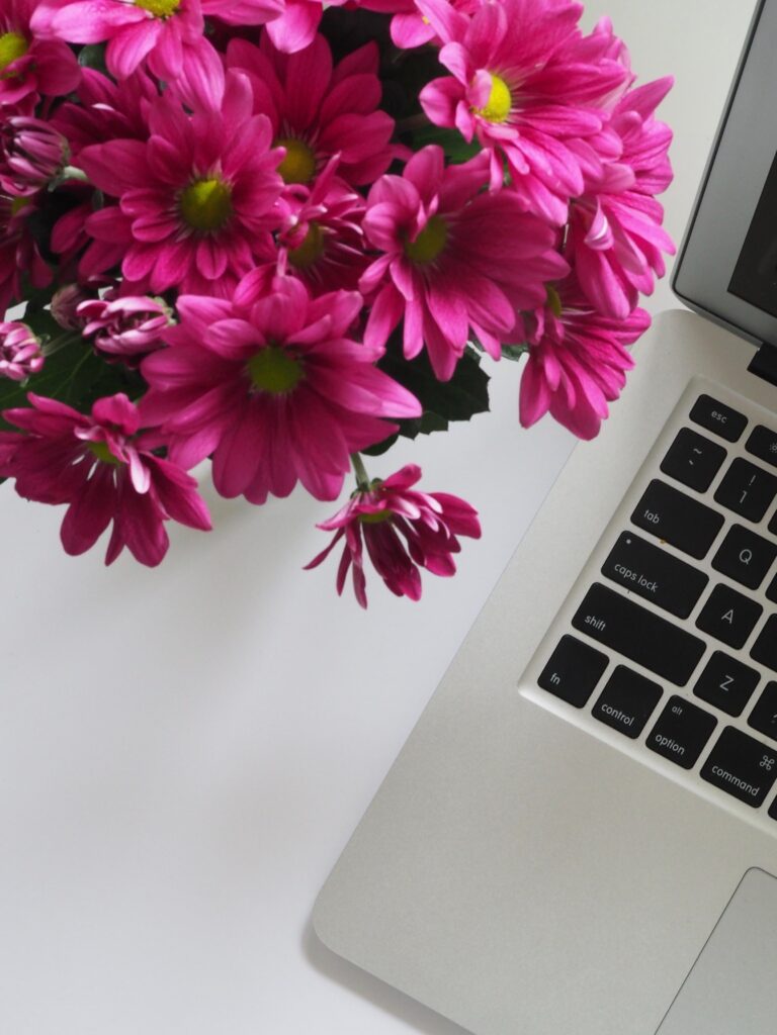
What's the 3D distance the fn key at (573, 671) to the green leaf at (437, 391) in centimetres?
14.3
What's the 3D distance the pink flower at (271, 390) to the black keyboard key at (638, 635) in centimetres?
20.5
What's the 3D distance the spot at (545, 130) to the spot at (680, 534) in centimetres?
19.9
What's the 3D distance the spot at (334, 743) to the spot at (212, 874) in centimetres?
5.8
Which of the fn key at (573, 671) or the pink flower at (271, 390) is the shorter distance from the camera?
pink flower
